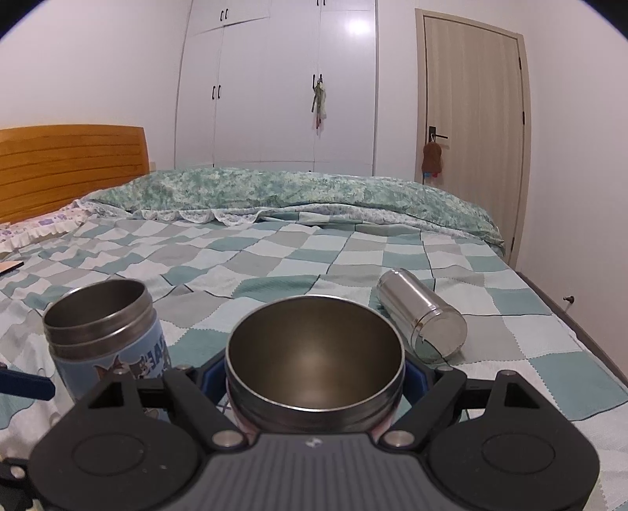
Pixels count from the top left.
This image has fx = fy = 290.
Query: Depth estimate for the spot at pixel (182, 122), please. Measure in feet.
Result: 6.9 ft.
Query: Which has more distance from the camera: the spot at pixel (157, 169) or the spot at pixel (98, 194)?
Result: The spot at pixel (157, 169).
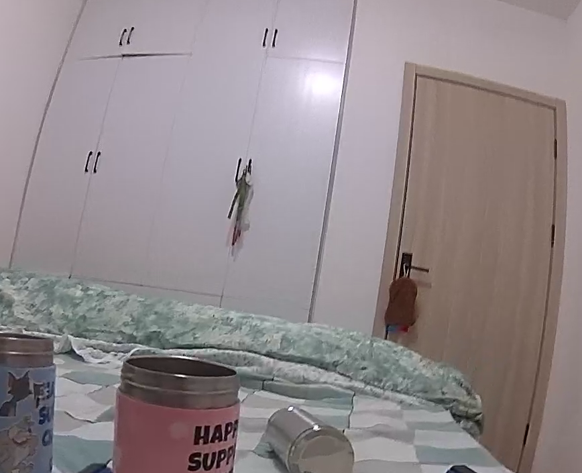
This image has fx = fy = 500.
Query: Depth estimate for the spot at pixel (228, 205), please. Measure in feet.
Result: 8.2 ft.
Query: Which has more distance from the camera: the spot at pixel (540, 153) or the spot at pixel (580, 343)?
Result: The spot at pixel (540, 153).
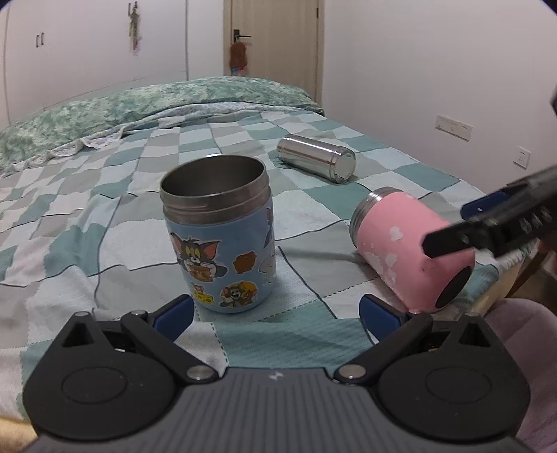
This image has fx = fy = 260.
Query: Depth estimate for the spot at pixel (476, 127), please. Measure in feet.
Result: 3.4 ft.
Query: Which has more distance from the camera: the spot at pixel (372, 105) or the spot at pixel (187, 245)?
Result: The spot at pixel (372, 105).
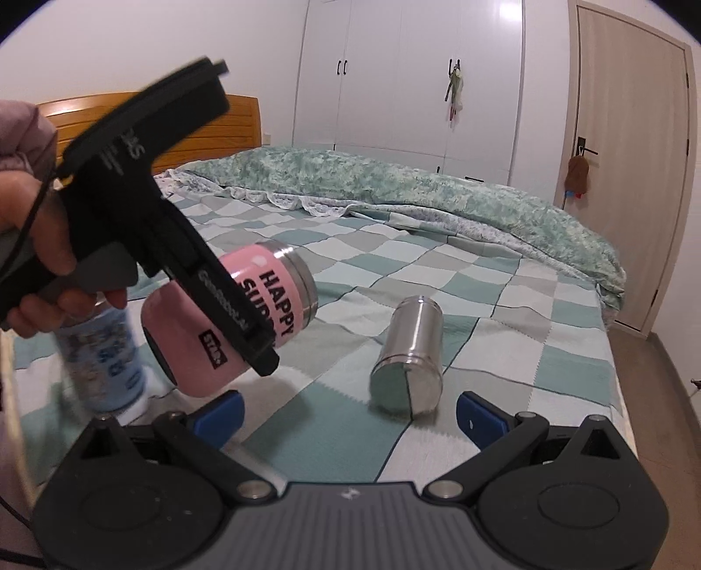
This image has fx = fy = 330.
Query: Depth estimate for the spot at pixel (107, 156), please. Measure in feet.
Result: 0.3 ft.
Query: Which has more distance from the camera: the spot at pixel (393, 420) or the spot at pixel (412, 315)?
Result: The spot at pixel (412, 315).
